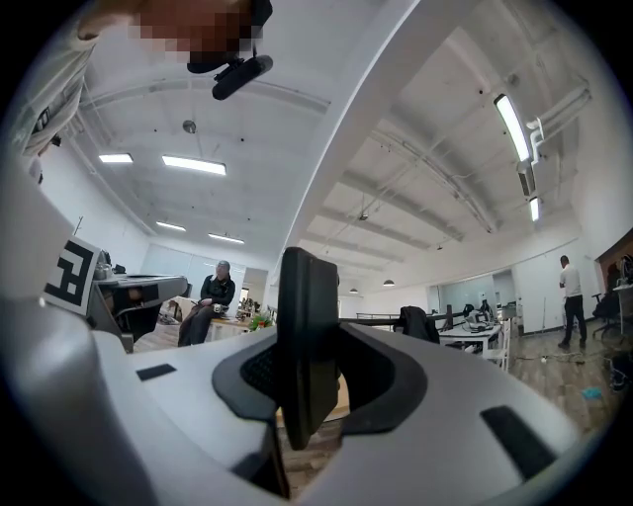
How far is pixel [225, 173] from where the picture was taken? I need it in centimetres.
200.7 centimetres
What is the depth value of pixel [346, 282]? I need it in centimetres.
862.1 centimetres
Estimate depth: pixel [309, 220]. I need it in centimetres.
192.7 centimetres
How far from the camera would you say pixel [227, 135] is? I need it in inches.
85.5 inches
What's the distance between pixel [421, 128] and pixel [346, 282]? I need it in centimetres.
791.2 centimetres
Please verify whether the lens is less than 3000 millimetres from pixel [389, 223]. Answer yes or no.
No
